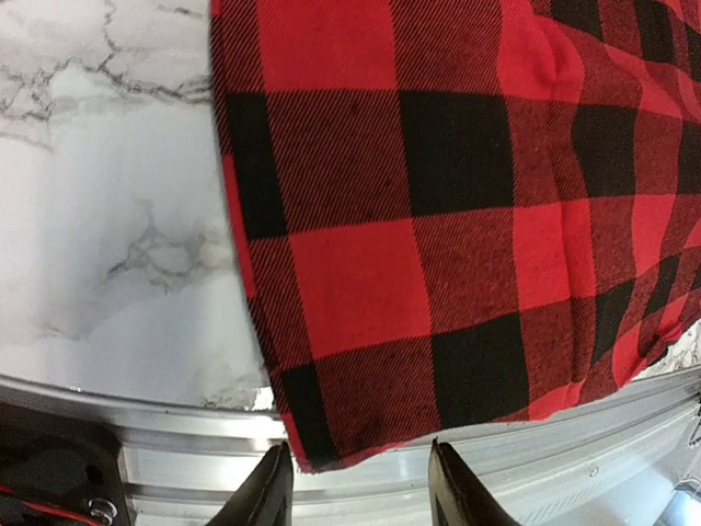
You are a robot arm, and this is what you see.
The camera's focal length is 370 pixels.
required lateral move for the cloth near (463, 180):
right
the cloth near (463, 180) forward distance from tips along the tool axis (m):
0.053
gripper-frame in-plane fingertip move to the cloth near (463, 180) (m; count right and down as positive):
[0.033, -0.066]
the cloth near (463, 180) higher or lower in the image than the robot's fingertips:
higher
